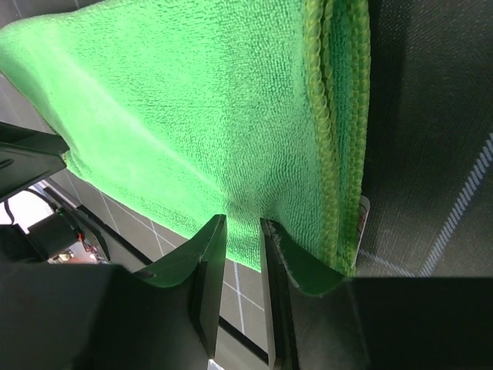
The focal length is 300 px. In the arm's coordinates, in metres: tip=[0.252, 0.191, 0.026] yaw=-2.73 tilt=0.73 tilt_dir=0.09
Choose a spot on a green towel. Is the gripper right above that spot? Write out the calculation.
Green towel: at (197, 109)
Spot straight below the gripper: (245, 218)
Error right in the picture ≈ -0.028 m
Error up in the picture ≈ 0.049 m
Picture right, in the arm's axes = (cos(yaw), sin(yaw)) = (cos(-2.73), sin(-2.73)) = (-0.916, -0.400)
Picture up, in the arm's axes = (-sin(yaw), cos(yaw)) = (0.400, -0.916)
Move = error right * picture right + error up * picture up = -0.028 * (-0.916, -0.400) + 0.049 * (0.400, -0.916) = (0.045, -0.034) m
Target = tip + move = (0.252, 0.191) + (0.045, -0.034) = (0.297, 0.157) m
Length of the move = sqrt(0.045^2 + (-0.034)^2) = 0.056 m
Lined up (within 0.02 m)? 0.056 >= 0.02, so no
